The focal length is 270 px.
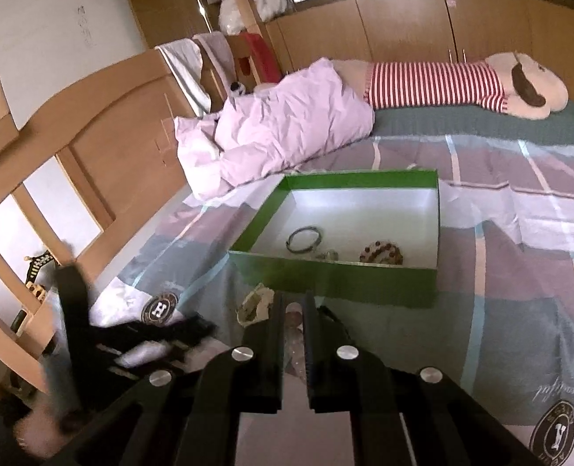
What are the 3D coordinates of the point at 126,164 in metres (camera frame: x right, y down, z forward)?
(-0.415, -0.176, 0.596)

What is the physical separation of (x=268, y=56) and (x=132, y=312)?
1.15 meters

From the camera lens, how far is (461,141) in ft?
1.76

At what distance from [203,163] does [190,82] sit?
0.31 meters

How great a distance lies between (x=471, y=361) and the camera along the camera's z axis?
210mm

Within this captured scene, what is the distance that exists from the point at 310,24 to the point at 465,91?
724 millimetres

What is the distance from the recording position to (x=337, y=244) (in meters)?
0.42

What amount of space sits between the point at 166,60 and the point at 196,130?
26.1 centimetres

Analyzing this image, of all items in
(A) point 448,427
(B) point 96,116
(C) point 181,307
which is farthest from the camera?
(B) point 96,116

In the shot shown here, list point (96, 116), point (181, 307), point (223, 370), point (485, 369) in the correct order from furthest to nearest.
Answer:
point (96, 116), point (181, 307), point (485, 369), point (223, 370)

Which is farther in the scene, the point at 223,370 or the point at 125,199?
the point at 125,199

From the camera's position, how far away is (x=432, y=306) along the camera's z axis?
27.9 centimetres

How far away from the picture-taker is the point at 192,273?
47.2cm

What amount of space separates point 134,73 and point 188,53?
219 mm

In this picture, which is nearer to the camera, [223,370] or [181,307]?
[223,370]

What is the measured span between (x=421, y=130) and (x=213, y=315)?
679 mm

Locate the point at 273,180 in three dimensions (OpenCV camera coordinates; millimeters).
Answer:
(-33, -128, 648)

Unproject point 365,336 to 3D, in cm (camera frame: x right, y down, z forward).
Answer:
(8.9, 11.9, 28.4)

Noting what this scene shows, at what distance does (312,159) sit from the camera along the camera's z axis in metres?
0.68

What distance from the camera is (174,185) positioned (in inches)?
28.83

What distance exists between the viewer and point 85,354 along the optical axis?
12.1 cm

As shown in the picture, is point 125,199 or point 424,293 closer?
point 424,293

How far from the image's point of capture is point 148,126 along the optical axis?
25.18 inches
